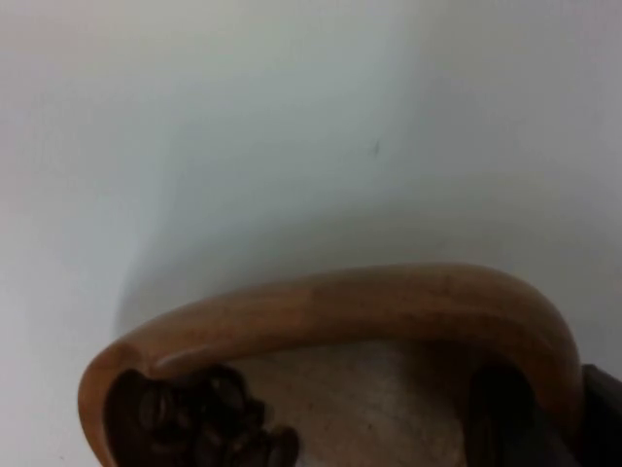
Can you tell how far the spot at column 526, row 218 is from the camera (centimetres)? 13.6 centimetres.
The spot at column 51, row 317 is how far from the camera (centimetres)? 14.3 centimetres.
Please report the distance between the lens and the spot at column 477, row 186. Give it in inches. 5.4 inches.
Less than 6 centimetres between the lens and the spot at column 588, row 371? No.
